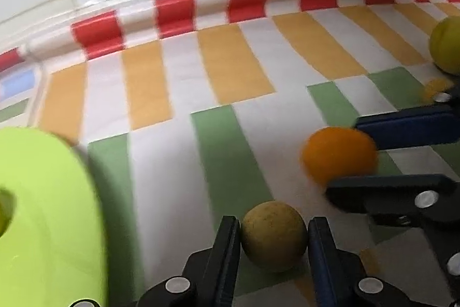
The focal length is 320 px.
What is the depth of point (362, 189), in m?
0.12
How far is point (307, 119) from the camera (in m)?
0.19
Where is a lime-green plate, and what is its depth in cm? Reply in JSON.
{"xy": [22, 278], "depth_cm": 11.0}
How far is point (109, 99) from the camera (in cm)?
20.4
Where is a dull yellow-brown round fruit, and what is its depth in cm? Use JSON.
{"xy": [272, 226], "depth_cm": 11.5}
